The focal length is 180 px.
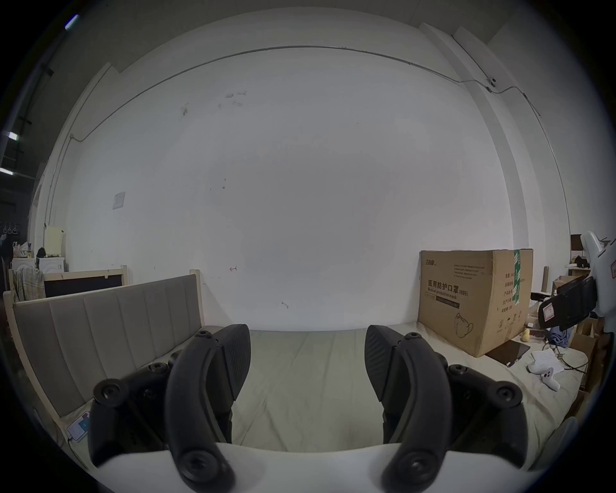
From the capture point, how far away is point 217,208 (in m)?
1.110

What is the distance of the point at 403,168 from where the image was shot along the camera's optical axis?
1122 mm

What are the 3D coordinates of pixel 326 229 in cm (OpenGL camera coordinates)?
(11.1, 10.9, -111.5)

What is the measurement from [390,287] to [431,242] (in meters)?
0.442

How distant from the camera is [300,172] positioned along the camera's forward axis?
1122mm

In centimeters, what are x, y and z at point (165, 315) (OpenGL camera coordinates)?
(-71.3, -34.0, -68.5)

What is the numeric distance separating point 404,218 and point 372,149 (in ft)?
1.766

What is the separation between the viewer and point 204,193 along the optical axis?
1110 mm

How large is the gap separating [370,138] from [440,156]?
631 mm

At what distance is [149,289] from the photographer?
0.609 metres

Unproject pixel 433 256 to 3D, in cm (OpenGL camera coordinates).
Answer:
(78.0, -6.0, -96.9)

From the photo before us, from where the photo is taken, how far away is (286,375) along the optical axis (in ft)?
1.996

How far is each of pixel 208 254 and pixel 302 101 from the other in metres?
1.347

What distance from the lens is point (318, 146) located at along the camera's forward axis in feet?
3.702

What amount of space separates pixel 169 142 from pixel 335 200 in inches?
59.31

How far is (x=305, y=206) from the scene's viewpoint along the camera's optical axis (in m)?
1.117

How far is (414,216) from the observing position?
1.117 metres

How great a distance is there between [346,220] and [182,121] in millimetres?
1688
